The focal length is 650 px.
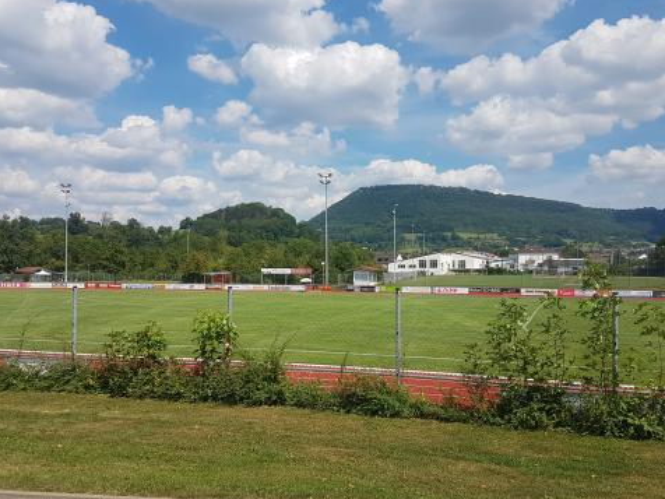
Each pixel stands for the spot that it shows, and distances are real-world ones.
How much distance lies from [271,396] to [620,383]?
218 inches

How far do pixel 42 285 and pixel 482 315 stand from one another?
46486 millimetres

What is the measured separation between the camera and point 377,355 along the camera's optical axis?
1885 cm

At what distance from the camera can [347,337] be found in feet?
76.8

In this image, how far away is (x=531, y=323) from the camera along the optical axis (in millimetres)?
28454

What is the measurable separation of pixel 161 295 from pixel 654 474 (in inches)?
1931

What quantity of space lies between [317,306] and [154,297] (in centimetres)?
1621

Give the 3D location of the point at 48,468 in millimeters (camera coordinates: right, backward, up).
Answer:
(-3197, -7376, -2470)

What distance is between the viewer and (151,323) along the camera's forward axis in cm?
1226

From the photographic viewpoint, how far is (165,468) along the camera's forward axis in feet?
24.2

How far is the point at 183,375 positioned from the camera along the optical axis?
1180 cm

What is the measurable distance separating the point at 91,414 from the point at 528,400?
6.83 metres

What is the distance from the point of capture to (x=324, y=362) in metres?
17.5

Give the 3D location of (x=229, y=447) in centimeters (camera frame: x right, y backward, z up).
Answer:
(-131, -831, -253)

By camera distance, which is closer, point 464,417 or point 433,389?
point 464,417

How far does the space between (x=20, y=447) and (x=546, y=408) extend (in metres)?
7.26

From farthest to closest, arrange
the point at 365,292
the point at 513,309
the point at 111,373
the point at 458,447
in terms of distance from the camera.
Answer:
the point at 365,292, the point at 111,373, the point at 513,309, the point at 458,447

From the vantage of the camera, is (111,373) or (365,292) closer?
(111,373)

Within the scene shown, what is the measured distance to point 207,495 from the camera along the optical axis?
6469 mm

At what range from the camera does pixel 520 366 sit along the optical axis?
9717 mm

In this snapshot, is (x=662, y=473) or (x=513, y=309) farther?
(x=513, y=309)

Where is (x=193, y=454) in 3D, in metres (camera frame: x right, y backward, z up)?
(-1.70, -7.99, -2.52)

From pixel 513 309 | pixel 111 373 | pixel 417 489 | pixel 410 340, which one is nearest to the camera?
pixel 417 489
